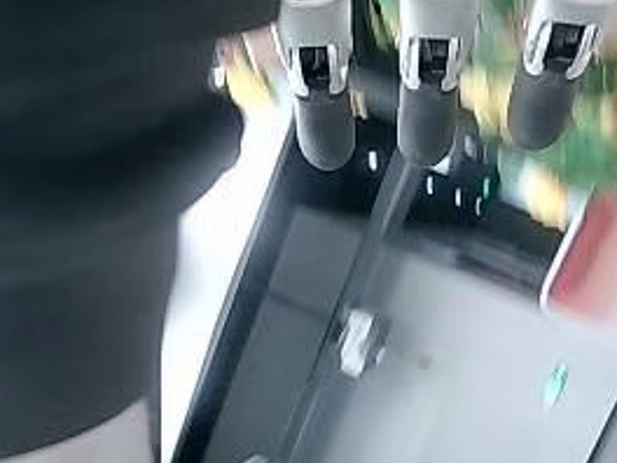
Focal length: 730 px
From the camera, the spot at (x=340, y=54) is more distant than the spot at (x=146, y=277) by 10.4cm.
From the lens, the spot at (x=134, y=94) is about 5.8cm away.
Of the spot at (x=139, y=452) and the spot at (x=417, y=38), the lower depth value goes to the spot at (x=139, y=452).
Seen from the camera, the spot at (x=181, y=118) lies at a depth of 6.3cm.
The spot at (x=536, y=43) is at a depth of 15.3cm.
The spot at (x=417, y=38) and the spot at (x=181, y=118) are 11.6cm apart.
